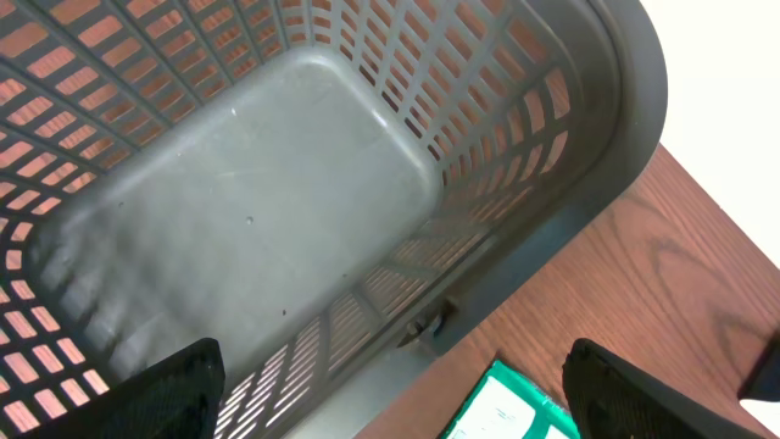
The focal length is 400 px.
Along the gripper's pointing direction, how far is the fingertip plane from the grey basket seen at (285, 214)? 29.9 centimeters
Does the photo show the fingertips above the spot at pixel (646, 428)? Yes
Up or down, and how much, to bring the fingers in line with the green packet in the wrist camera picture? 28.4 centimeters down
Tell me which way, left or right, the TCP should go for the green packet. Right
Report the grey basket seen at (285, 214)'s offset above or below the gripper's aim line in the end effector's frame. 10.2 centimeters down
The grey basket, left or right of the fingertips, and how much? 11.0 centimeters to the left
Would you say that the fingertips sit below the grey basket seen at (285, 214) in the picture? Yes
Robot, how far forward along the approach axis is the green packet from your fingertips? 20.9 centimeters
